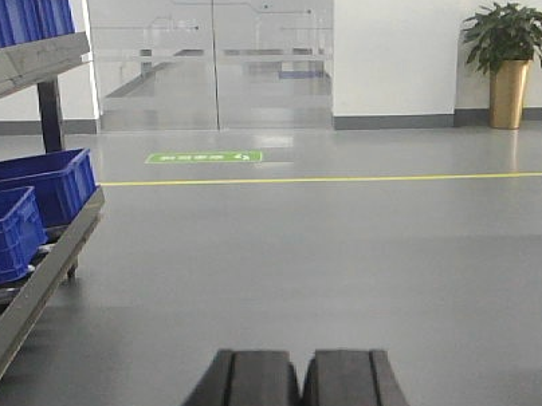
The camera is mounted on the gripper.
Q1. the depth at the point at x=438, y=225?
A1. Approx. 2.98 meters.

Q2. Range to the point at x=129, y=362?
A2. Approx. 1.93 meters.

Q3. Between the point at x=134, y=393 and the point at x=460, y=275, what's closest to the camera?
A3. The point at x=134, y=393.

